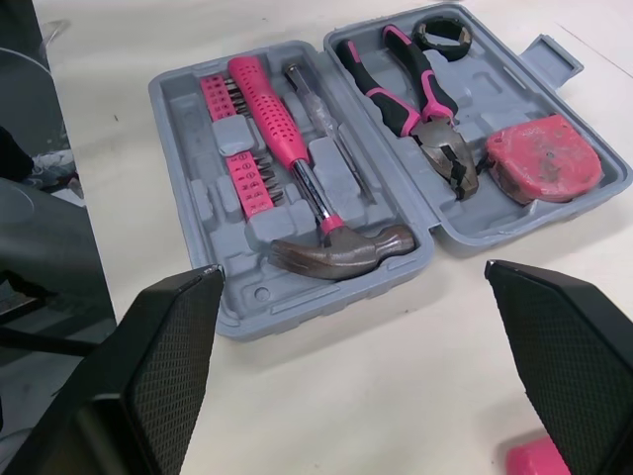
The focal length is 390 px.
estimated 3D distance, the surface at column 360, row 321 to the surface at column 585, row 306 - 13.4 centimeters
the surface at column 247, row 385 vs the surface at column 585, row 306 nearer - the surface at column 585, row 306
viewer distance to the surface at column 103, row 116 - 28.1 centimeters
the surface at column 183, row 38 distance from viewpoint - 32.5 centimeters
the surface at column 154, row 77 camera range - 27.1 centimeters
the surface at column 360, row 321 depth value - 19.6 centimeters
distance from camera to the surface at column 339, row 328 - 19.4 centimeters
